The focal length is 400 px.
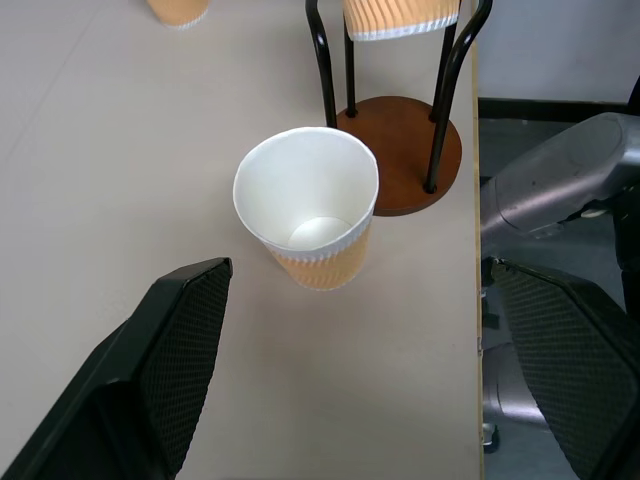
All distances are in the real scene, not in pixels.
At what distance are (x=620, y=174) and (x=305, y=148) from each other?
0.32 m

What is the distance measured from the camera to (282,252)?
7.48 inches

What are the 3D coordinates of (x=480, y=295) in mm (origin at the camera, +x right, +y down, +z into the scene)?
(103, 35, 251)

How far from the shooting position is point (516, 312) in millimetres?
95

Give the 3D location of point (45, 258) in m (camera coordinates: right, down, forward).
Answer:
(-0.211, 0.013, 0.299)

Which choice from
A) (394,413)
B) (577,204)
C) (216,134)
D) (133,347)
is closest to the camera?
(133,347)

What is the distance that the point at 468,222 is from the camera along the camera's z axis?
0.888 feet

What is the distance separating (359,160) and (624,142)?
29.1 cm

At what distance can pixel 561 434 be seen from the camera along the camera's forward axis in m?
0.08

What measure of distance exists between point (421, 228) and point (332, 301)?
0.08 metres

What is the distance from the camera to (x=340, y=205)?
24.9cm

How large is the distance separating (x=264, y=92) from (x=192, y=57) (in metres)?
0.09

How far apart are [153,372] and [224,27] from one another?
1.337 feet

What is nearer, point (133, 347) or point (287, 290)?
point (133, 347)

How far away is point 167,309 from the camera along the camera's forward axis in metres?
0.07

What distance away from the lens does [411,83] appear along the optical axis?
0.33 m

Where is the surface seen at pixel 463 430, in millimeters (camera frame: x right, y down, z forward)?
(81, 107, 220)

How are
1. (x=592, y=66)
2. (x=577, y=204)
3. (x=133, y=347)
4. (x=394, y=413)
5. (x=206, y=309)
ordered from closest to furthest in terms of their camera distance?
(x=133, y=347) → (x=206, y=309) → (x=394, y=413) → (x=577, y=204) → (x=592, y=66)

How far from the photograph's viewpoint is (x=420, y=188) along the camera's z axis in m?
0.28

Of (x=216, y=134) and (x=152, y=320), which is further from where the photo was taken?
(x=216, y=134)

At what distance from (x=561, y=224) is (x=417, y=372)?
0.33 meters

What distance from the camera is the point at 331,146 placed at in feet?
0.69

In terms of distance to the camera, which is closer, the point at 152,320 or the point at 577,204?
the point at 152,320
